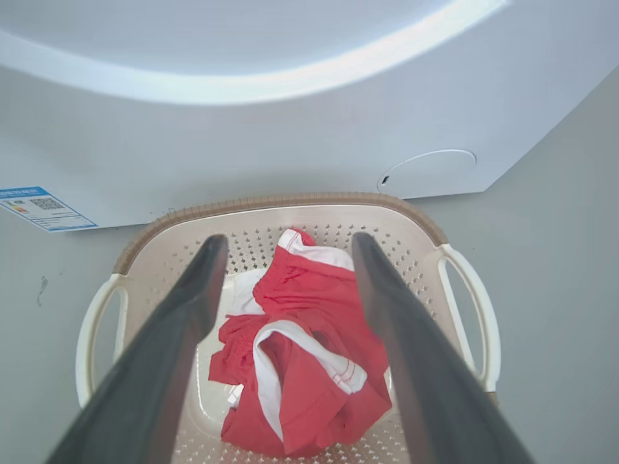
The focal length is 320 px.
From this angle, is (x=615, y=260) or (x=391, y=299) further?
(x=615, y=260)

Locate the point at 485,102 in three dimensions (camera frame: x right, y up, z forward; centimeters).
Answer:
(15.2, 11.3, 27.5)

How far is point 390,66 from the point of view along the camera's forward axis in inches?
8.99

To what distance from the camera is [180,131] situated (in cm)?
26.1

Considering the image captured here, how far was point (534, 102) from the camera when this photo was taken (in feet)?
0.926

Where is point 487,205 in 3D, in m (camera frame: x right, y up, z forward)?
(0.264, 0.040, 0.479)

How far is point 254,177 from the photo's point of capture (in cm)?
34.1

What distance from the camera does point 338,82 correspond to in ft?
0.780

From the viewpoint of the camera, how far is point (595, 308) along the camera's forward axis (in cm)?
42.0

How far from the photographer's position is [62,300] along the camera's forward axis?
0.406 m

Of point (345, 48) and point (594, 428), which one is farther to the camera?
point (594, 428)

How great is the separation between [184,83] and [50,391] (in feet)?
1.327

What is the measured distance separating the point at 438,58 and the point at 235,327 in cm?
32.1

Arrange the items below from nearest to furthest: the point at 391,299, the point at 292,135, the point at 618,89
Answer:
the point at 391,299, the point at 292,135, the point at 618,89

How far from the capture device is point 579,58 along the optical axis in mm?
240

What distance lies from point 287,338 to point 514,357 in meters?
0.314

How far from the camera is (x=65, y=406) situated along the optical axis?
0.362 meters

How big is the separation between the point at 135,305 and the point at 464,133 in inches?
13.95

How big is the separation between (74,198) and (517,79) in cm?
44.6

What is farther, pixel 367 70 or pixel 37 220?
pixel 37 220

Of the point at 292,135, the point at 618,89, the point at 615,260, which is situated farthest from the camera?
the point at 618,89

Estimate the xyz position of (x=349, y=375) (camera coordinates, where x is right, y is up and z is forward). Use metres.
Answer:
(0.027, -0.102, 0.228)

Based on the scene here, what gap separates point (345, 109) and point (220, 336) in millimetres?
279
